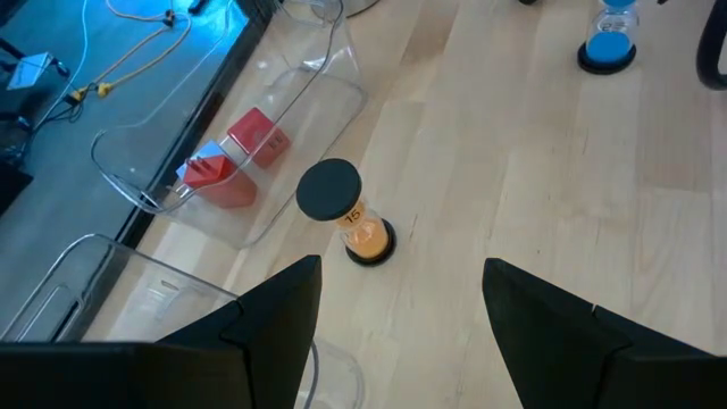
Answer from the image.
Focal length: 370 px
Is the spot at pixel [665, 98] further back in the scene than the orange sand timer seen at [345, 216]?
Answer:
Yes
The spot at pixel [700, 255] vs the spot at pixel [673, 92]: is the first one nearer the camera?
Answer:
Yes
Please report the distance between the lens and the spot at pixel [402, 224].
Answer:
13.0 inches
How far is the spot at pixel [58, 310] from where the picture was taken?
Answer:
14.9 inches
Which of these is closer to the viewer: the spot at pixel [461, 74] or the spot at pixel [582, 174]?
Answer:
The spot at pixel [582, 174]
